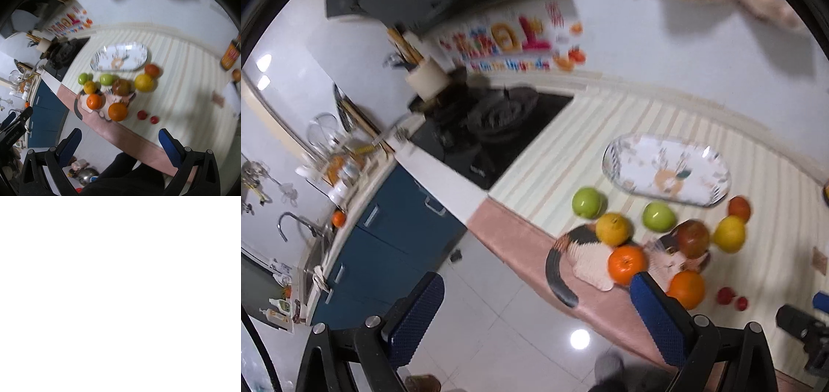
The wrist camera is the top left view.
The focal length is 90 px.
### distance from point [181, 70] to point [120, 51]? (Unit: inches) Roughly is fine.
roughly 11 inches

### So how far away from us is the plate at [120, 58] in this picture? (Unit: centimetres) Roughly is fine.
roughly 40 centimetres

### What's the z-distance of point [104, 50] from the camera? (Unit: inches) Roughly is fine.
roughly 17 inches

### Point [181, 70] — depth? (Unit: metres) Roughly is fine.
roughly 0.29 metres

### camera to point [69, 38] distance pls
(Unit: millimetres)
roughly 756 millimetres

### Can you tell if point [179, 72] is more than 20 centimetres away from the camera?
yes

